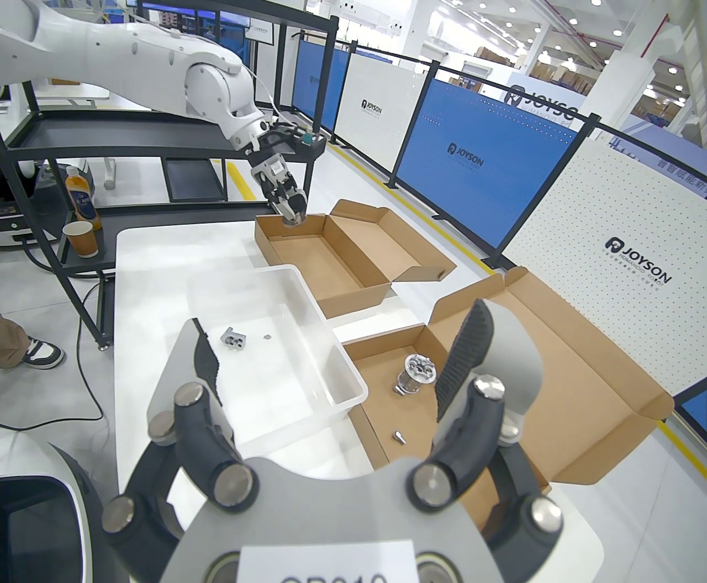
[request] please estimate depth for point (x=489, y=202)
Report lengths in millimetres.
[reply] 1976 mm.
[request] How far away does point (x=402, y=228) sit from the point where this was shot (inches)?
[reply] 31.4 in.
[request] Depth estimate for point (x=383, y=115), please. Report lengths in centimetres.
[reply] 265.6 cm.
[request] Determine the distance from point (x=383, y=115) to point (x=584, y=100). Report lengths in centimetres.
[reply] 311.1 cm.
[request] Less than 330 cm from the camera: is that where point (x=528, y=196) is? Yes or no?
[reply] Yes.
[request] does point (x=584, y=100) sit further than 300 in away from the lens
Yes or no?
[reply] No.
